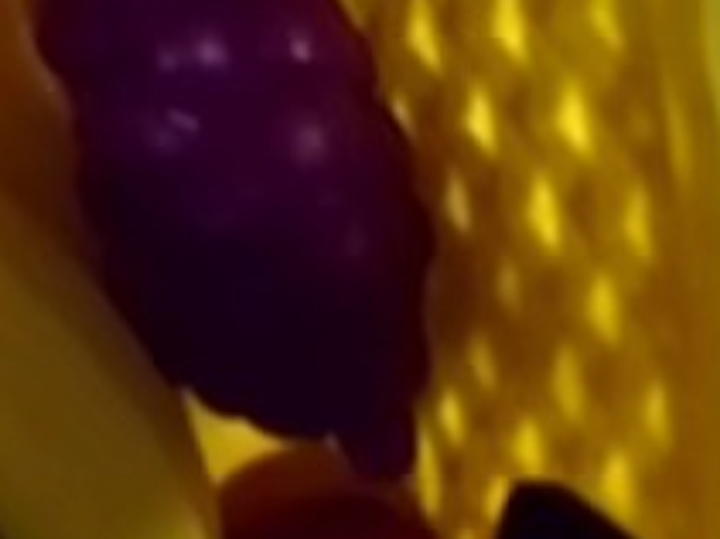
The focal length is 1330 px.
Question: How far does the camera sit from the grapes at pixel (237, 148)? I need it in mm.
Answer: It's about 190 millimeters away.

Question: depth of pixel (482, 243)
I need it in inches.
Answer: Approximately 9 inches.

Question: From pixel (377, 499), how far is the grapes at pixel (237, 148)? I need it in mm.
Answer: 76 millimeters or so.

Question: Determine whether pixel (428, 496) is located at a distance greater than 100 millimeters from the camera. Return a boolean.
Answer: true

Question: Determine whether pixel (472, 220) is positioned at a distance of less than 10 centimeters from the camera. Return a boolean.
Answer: false

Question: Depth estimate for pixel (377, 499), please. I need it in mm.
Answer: Pixel (377, 499) sits about 235 millimeters away.

